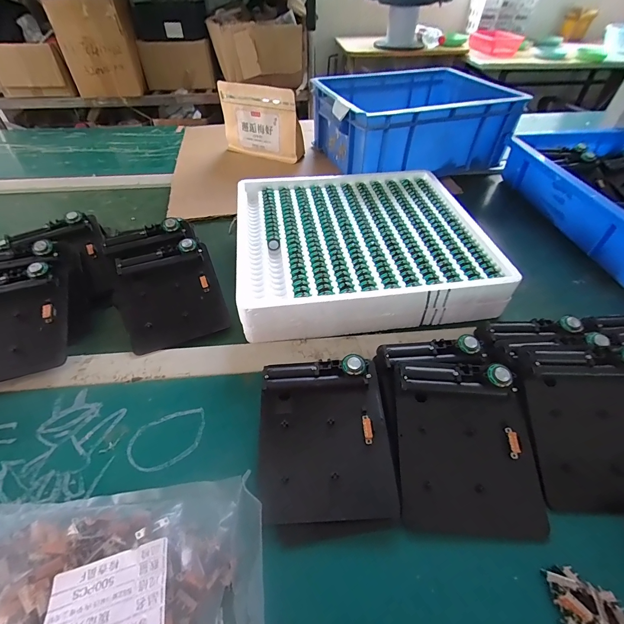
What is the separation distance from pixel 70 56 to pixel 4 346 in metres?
1.72

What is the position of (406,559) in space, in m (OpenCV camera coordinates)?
(0.069, 0.180, 0.237)

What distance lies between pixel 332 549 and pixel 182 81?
6.649 ft

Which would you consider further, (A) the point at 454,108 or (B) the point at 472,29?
(B) the point at 472,29

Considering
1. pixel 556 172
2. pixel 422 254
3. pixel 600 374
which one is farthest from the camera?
pixel 556 172

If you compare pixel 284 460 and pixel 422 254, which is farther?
pixel 422 254

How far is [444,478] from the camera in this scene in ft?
0.86

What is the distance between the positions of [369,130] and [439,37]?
1.70 meters

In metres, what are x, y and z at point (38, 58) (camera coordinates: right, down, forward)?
(-1.212, -1.122, 1.441)

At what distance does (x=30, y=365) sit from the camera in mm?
343

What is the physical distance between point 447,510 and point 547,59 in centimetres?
249.1

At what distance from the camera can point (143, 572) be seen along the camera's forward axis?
0.676 feet

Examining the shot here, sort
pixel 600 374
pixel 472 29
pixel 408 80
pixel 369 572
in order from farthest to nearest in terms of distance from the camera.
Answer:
1. pixel 472 29
2. pixel 408 80
3. pixel 600 374
4. pixel 369 572

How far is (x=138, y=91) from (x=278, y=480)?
6.340 feet

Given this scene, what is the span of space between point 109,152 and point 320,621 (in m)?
0.91

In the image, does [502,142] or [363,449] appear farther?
[502,142]

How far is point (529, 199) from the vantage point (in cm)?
59.6

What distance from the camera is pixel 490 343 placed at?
0.33 meters

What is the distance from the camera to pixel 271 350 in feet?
1.20

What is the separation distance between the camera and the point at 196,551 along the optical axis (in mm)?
231

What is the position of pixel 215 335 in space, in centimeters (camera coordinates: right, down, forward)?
(-11.3, 2.8, 38.2)

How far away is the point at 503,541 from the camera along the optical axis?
0.24 meters

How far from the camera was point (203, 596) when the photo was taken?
0.22 metres
